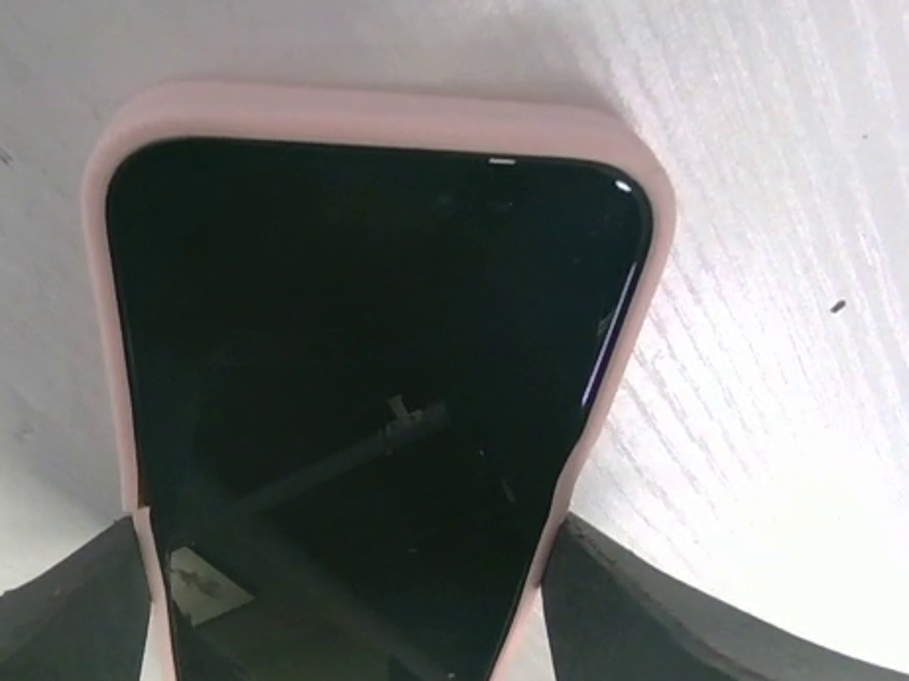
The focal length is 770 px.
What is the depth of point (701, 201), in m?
0.107
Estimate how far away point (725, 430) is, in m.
0.138
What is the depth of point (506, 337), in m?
0.107
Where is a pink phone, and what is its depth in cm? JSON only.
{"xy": [376, 300], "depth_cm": 10.3}
